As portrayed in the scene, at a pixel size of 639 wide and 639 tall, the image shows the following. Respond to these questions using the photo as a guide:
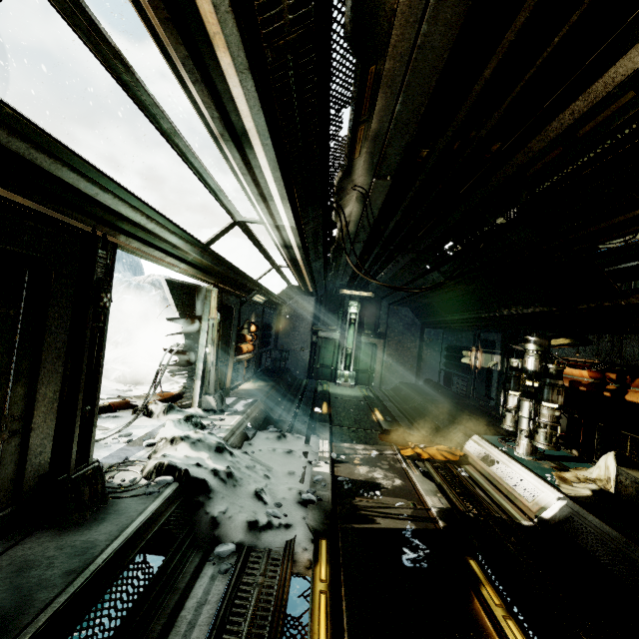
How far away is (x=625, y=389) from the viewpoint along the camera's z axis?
6074 millimetres

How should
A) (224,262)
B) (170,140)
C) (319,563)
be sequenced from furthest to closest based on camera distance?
(224,262), (319,563), (170,140)

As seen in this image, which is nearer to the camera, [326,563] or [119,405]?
[326,563]

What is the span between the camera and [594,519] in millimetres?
4227

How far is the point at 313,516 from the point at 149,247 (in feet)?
13.4

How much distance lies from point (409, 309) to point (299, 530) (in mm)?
12839

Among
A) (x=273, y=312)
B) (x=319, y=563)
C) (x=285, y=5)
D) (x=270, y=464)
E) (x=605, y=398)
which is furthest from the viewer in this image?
(x=273, y=312)

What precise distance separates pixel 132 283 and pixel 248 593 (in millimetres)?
22528

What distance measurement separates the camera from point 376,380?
15508 mm

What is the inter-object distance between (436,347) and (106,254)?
1469 cm

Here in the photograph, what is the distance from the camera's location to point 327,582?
3.13m

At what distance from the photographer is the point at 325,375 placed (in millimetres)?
15594

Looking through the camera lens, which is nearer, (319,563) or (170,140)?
(170,140)

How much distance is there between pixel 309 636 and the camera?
2559 mm

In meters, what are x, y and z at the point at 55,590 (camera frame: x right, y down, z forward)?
(-1.86, 1.91, 2.25)

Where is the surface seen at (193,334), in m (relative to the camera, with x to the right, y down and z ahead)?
(-2.85, 0.35, 7.22)

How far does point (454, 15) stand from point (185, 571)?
210 inches

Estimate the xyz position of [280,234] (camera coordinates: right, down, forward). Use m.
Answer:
(-0.68, -1.48, 5.54)

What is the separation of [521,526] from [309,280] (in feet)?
26.0

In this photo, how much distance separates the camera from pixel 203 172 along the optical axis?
350 centimetres

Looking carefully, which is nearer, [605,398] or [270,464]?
[270,464]

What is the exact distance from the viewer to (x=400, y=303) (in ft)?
45.7

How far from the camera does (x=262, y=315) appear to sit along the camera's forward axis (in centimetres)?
1205
